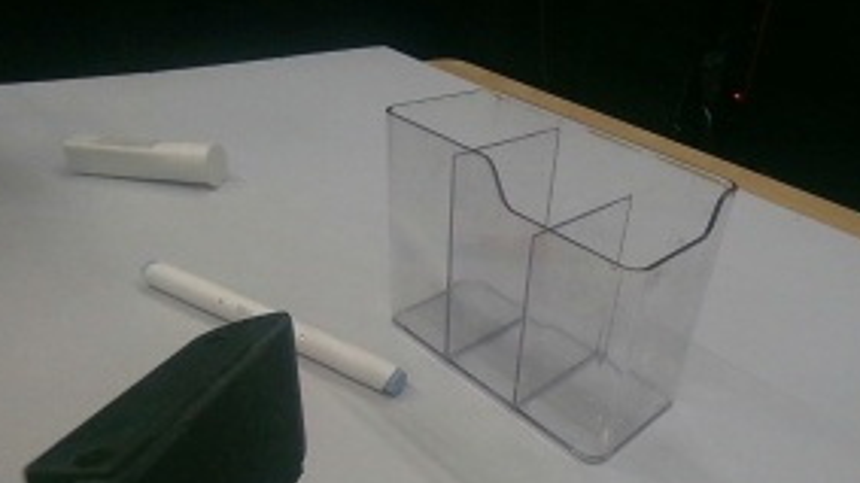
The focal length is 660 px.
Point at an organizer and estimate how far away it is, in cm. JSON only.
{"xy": [560, 229], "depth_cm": 23.3}
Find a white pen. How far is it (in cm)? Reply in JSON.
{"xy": [196, 290], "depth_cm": 29.6}
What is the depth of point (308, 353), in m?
0.28
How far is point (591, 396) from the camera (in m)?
0.23
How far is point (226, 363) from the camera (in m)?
0.07
